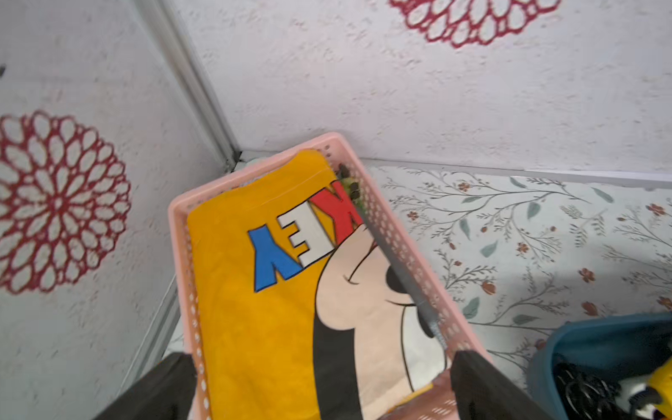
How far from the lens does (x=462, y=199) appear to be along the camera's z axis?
1.360ft

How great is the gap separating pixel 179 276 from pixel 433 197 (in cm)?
34.3

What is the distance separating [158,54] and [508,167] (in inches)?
20.83

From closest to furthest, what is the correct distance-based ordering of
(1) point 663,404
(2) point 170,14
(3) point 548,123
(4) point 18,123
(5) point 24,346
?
(1) point 663,404 → (4) point 18,123 → (5) point 24,346 → (2) point 170,14 → (3) point 548,123

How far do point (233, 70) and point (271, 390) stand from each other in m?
0.38

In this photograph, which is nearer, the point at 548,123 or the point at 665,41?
the point at 665,41

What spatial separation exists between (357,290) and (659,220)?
404 millimetres

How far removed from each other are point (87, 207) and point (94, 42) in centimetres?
17.1

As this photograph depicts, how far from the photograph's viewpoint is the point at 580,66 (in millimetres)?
318

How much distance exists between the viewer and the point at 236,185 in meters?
0.37

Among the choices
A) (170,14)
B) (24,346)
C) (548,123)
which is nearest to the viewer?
(24,346)

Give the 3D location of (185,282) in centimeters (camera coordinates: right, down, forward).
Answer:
(-16.6, 7.4, 31.1)

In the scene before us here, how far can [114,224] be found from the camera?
34.7cm

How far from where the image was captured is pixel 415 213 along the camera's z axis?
409mm

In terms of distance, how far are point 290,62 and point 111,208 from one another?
0.28m

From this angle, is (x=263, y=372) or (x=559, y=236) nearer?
(x=263, y=372)

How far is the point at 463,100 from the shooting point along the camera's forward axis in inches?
14.80

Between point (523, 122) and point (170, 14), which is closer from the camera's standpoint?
point (170, 14)

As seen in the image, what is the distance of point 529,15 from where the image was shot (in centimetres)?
28.9

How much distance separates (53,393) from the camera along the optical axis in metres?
0.30

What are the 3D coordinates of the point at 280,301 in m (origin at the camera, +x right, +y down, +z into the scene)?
(-0.056, 0.086, 0.286)

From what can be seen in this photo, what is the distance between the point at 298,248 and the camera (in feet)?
1.04

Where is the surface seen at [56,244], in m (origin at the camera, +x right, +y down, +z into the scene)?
(-0.287, 0.033, 0.287)
